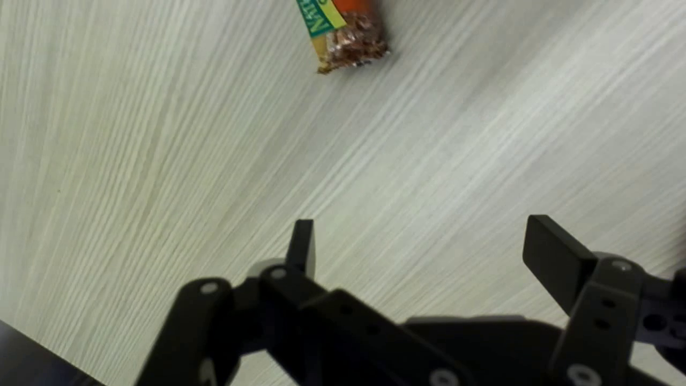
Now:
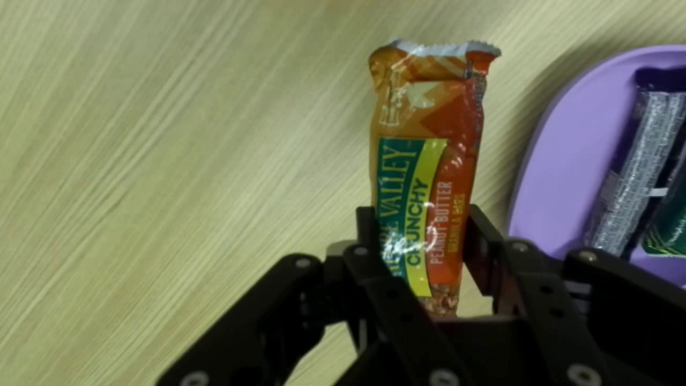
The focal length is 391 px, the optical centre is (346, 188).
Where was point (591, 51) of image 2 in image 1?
out of view
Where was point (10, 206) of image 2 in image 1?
[214, 249]
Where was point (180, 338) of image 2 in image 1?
hidden
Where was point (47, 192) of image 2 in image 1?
[241, 240]
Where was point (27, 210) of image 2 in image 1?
[225, 252]
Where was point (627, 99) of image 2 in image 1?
out of view
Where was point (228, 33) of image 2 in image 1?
[399, 117]
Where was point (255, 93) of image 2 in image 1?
[420, 166]
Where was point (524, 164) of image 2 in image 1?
out of view
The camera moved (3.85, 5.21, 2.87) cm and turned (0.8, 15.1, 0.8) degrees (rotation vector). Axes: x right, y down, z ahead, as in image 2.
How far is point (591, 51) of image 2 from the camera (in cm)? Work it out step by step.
Match in image 1: out of view, so can't triangulate
Estimated depth ≈ 25.5 cm
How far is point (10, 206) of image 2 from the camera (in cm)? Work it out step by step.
Match in image 1: (214, 249)
Lens distortion: small
With the camera's turn undone = (214, 249) rotated by (-0.8, -15.1, -0.8) degrees = (85, 266)
Disparity in x = 85 - 10 = 75 px
Pixels from centre = 85 - 346 = -261 px
Depth = (focal length · move right - pixels from centre · move ahead) / disparity = (391 · 3.85 - (-261) · 2.87) / 75 = (1505.35 - (-749.07)) / 75 = 2254.42 / 75 = 30.1 cm
